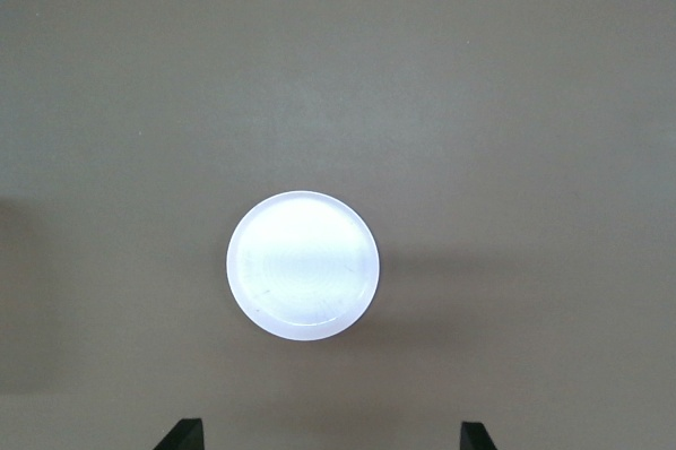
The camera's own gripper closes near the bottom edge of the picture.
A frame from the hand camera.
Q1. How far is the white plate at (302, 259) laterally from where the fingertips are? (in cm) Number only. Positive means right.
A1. -6.2

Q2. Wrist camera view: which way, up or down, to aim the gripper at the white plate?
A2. up

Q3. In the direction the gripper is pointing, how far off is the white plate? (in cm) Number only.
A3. 38.3

